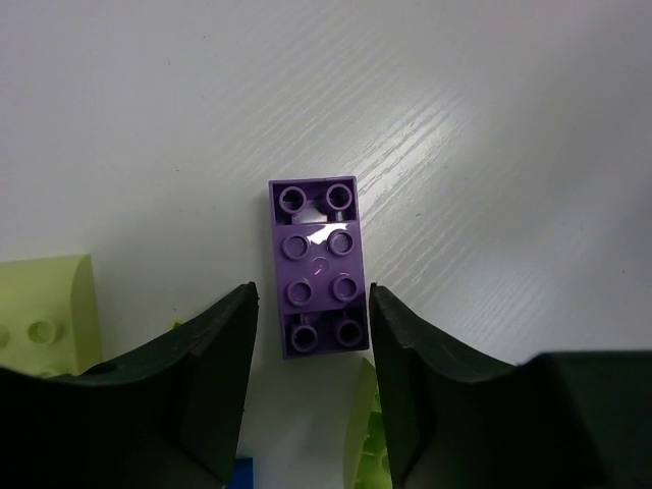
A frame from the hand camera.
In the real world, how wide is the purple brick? The purple brick: about 1.1 inches.
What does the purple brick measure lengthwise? Around 2.3 inches, longest side.
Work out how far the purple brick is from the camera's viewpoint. 5.5 inches from the camera.
